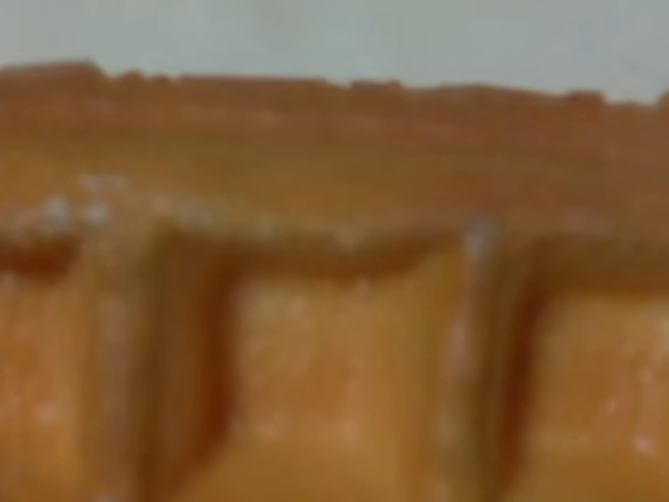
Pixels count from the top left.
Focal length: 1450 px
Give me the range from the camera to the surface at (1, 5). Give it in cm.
26.2
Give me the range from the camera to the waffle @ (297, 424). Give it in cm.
8.4
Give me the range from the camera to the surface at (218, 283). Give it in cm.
8.0
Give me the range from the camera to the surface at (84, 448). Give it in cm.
8.2
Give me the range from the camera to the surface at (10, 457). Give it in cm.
8.3
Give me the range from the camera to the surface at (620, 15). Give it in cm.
26.2
